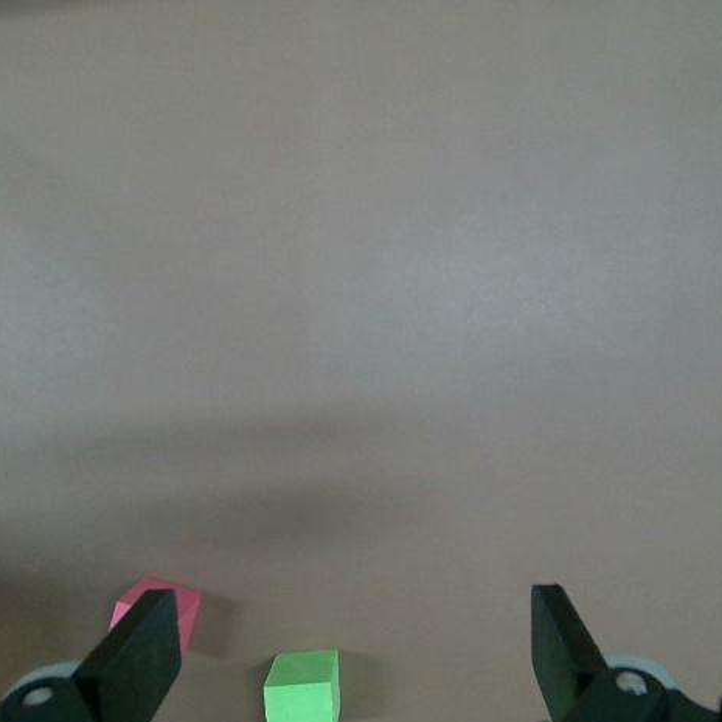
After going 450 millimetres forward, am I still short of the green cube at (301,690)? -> no
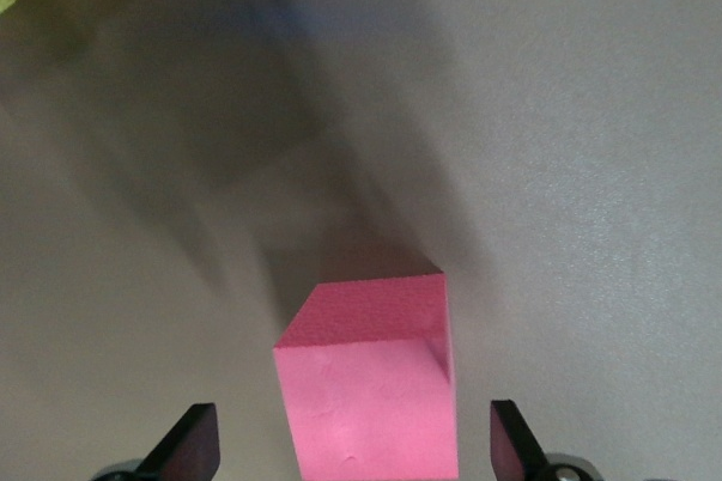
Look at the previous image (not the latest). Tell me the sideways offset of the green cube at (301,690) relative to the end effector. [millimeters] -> Measured left/right from the fingertips, the green cube at (301,690) sits 69 millimetres left.
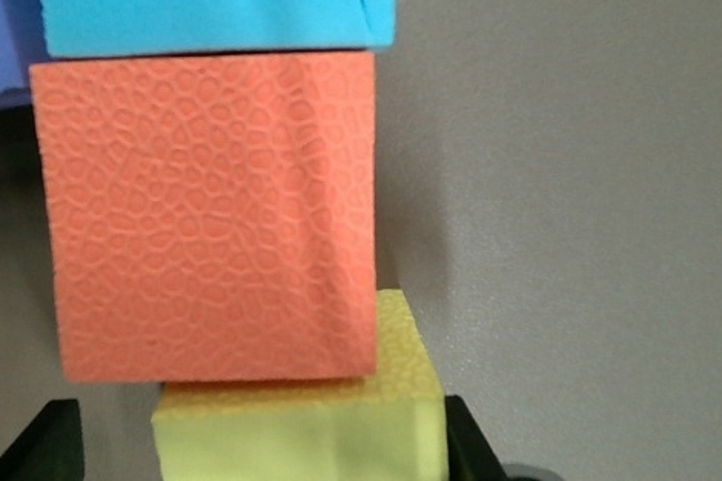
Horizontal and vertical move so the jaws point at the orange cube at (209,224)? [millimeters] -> To aim the arm at the orange cube at (209,224), jog it 5 millimetres left and 60 millimetres up.
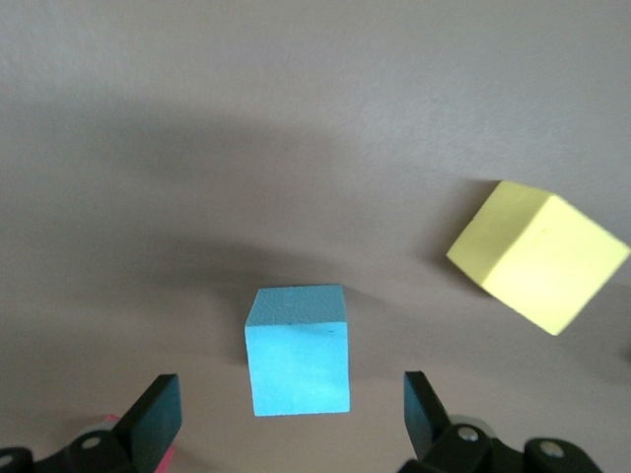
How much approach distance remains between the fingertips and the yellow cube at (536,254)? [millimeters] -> Along where the gripper points, the separation between its tips and the yellow cube at (536,254) is 45 millimetres.
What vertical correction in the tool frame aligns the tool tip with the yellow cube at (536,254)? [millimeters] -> In the end effector's frame, the yellow cube at (536,254)'s up/down displacement from the approach line is 46 millimetres up.
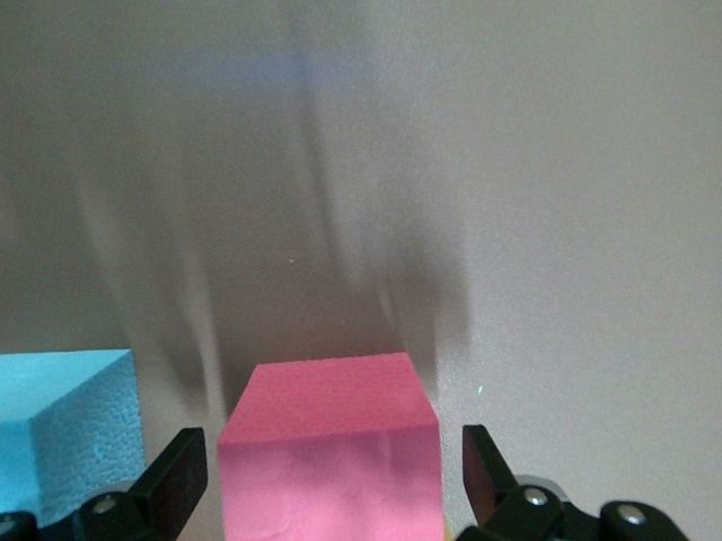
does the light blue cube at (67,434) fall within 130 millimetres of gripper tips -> yes
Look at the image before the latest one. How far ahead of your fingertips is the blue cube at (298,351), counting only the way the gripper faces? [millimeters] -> The approach depth from the fingertips to the blue cube at (298,351) is about 53 millimetres.
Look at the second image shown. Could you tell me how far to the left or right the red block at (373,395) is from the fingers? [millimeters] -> To line the gripper up with the red block at (373,395), it needs to move 6 millimetres right.
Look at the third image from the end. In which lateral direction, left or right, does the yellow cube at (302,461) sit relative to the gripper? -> To bring the tool in line with the yellow cube at (302,461), nudge it right.
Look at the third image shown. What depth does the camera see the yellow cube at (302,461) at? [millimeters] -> In camera coordinates, the yellow cube at (302,461) has a depth of 116 millimetres.
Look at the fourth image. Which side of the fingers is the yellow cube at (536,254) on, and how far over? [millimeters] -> Compared with the fingertips, the yellow cube at (536,254) sits off to the side by 129 millimetres right.
